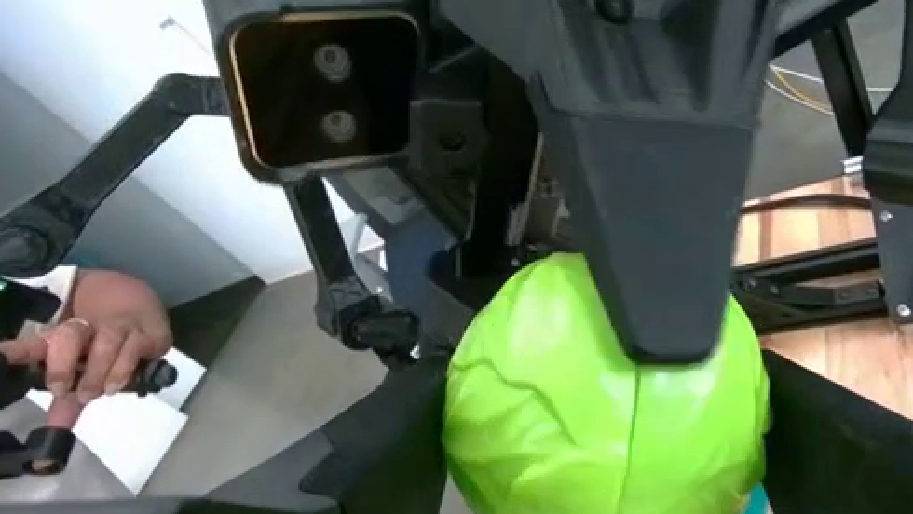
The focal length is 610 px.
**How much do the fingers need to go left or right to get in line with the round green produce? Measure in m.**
left by 0.003 m

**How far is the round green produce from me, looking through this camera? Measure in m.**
roughly 0.081 m

